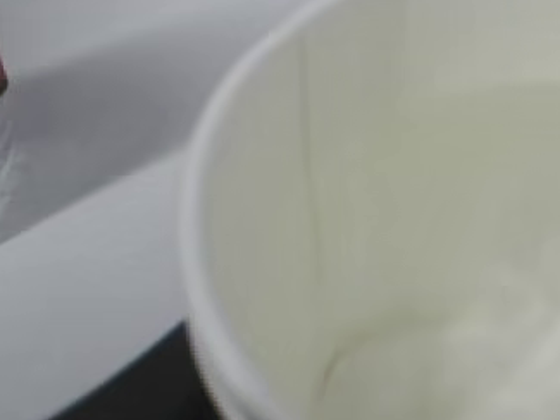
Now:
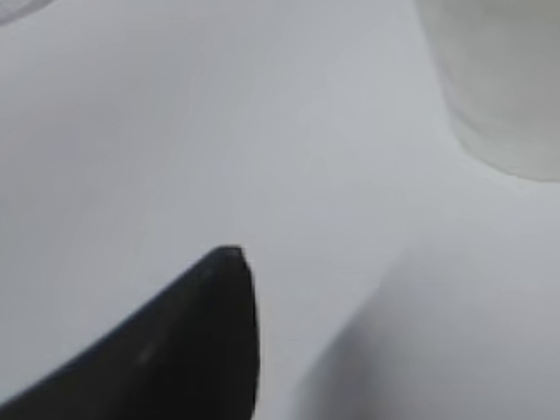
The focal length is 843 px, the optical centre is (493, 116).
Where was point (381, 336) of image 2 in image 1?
out of view
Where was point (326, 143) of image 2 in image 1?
out of view
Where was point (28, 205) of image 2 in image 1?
out of view
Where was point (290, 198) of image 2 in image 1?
out of view
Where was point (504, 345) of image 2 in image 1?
out of view
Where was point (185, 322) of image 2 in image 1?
on the gripper
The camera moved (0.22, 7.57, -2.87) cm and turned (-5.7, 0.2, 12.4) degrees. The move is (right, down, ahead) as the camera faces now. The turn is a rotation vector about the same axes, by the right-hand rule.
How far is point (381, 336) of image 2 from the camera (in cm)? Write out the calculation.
Same point in image 1: out of view, so can't triangulate
Depth by eye ≈ 14.5 cm
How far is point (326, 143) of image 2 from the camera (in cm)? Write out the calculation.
Same point in image 1: out of view, so can't triangulate
Depth by eye ≈ 18.3 cm
